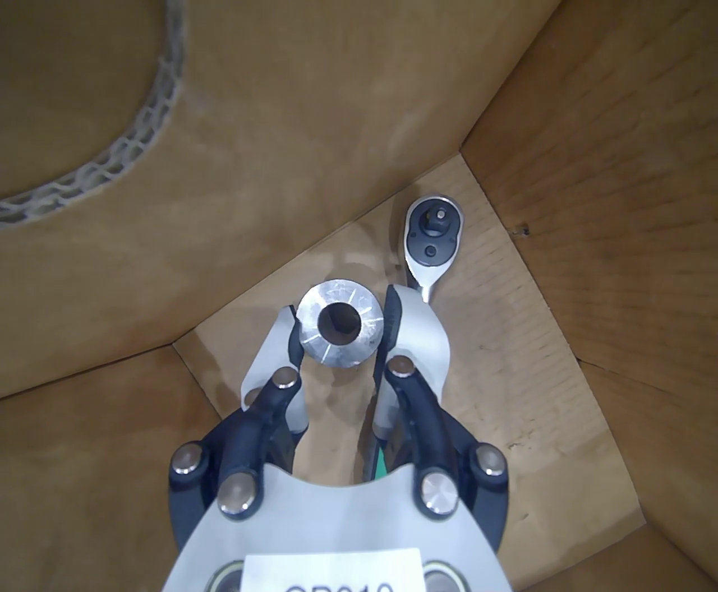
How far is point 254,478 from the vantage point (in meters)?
0.063

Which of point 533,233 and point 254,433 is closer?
point 254,433

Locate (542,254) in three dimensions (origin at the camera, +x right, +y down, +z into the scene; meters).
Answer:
(0.107, -0.023, 0.148)

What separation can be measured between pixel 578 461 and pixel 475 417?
8.0 centimetres

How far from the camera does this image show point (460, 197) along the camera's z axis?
172 millimetres

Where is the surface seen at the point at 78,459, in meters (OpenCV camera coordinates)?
(-0.123, 0.073, 0.114)

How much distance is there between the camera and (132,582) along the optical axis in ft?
0.348

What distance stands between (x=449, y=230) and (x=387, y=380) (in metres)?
0.093

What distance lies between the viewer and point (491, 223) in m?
0.171

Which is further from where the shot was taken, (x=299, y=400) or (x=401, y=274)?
(x=401, y=274)

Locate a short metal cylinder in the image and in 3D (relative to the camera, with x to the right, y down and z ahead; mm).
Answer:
(366, 314), at (6, 8, 113)

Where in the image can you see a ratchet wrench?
[435,236]

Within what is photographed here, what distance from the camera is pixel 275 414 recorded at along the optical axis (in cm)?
8.0

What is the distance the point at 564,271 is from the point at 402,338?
4.21 inches

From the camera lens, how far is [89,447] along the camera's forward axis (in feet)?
0.396

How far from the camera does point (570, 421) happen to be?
175 mm

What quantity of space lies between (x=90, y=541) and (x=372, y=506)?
13.2 centimetres

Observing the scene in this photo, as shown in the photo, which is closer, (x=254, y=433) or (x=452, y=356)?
(x=254, y=433)

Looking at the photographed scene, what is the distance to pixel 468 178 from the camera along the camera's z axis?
171 mm
